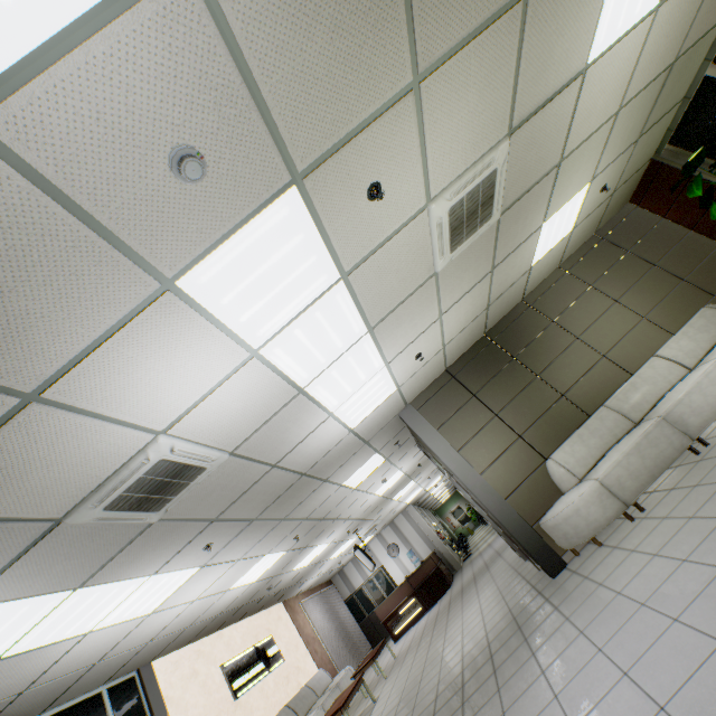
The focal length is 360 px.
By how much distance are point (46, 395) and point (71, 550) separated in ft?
6.50

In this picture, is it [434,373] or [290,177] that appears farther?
[434,373]

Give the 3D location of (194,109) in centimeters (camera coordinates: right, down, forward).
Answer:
(-75, -114, 164)

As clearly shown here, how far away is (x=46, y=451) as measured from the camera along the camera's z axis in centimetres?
234

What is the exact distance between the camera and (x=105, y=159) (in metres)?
1.56

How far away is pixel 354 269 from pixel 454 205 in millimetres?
1155

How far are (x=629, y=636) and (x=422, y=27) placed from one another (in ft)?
14.4

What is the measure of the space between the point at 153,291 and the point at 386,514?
13.9 meters

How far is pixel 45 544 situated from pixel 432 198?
4345mm

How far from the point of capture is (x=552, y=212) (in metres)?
5.02

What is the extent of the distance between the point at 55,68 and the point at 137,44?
308mm

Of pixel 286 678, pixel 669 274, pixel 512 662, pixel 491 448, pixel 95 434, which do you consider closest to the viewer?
pixel 95 434

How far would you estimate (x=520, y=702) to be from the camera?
3129 millimetres

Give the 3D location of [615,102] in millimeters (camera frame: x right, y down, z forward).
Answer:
(2966, -2940, 4117)

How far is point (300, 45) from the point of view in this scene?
175 centimetres

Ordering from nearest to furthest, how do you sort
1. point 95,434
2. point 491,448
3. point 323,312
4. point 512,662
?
1. point 95,434
2. point 323,312
3. point 512,662
4. point 491,448

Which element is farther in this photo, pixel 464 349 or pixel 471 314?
pixel 464 349

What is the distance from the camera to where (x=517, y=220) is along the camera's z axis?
4508 mm

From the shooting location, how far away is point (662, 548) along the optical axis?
11.0 ft

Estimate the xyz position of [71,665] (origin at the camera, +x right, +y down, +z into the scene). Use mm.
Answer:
(-3792, 4058, 4730)

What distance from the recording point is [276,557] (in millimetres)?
7844

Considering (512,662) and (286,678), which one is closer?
(512,662)

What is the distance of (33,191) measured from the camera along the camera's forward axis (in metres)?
1.48
